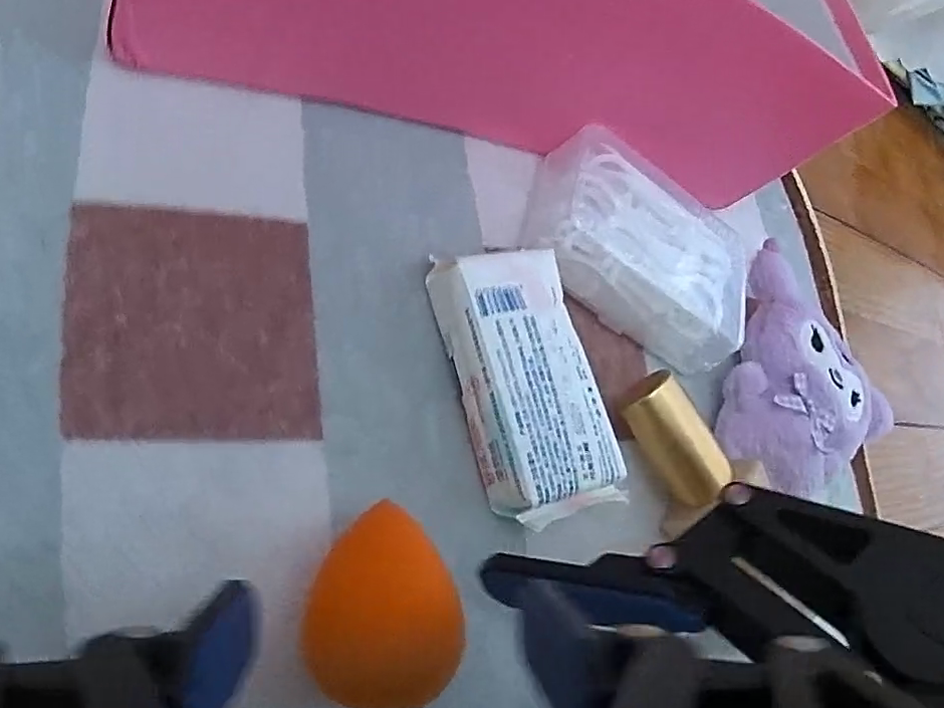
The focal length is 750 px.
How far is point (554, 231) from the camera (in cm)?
24.7
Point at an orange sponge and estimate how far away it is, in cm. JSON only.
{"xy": [384, 617], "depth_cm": 17.2}
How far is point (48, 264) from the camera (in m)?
0.19
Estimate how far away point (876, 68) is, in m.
0.24
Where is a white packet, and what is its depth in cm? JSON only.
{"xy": [545, 444], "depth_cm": 21.5}
